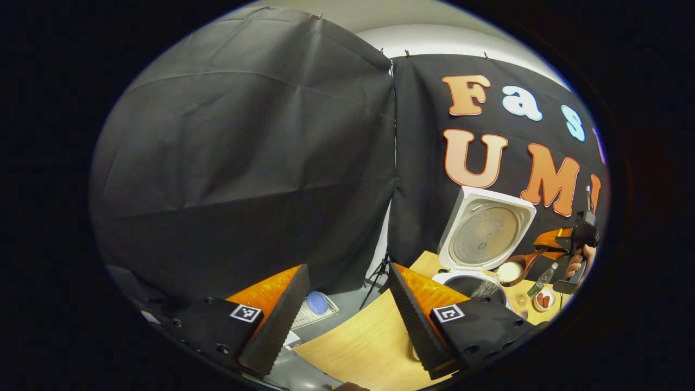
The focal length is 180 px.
| depth to point x=445, y=193 | 86.5 centimeters |
| point x=200, y=214–point x=310, y=183 distance | 37.2 centimeters |
| point x=291, y=252 distance from lens | 59.5 centimeters |
